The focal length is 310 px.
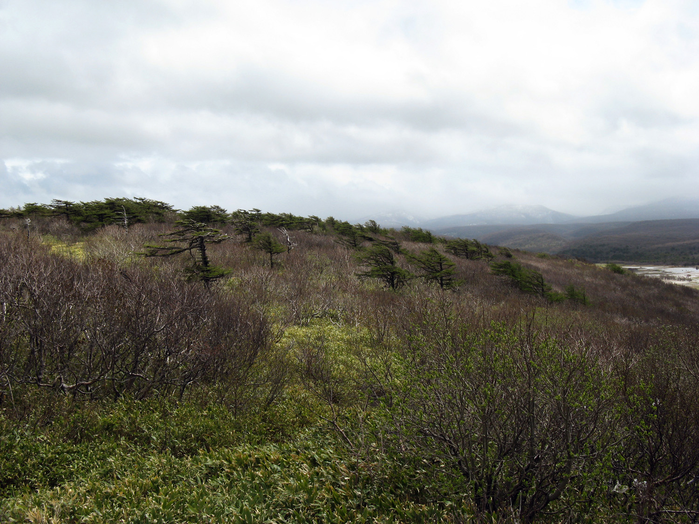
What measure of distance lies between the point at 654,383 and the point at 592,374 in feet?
15.4

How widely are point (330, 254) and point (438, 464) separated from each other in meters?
19.7

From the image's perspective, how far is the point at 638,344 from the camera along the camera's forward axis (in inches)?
449

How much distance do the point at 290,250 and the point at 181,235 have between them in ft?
34.5

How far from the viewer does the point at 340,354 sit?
33.2 ft

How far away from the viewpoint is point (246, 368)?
25.8 feet

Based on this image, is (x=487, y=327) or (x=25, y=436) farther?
(x=487, y=327)

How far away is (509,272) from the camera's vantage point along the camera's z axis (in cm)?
2400

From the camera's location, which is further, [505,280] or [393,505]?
[505,280]

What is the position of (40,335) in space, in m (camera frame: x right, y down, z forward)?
(-6.31, 1.49, 6.29)

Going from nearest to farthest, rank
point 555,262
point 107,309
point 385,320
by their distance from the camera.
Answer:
point 107,309 → point 385,320 → point 555,262

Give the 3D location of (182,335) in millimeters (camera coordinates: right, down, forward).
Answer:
(-4009, 1761, 7422)

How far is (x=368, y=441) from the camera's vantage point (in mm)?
4641

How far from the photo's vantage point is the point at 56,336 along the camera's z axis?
21.0ft

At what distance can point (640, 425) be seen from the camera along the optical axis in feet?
11.8

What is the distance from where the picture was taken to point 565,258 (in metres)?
56.6

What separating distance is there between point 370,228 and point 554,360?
31.8 m

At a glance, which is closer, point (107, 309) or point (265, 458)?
point (265, 458)

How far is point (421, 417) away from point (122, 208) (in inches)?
1107

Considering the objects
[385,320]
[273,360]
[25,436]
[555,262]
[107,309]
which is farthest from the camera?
[555,262]

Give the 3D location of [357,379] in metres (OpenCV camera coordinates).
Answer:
(0.20, 3.01, 7.90)

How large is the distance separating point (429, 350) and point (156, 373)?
614cm

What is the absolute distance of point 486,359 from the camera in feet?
13.7
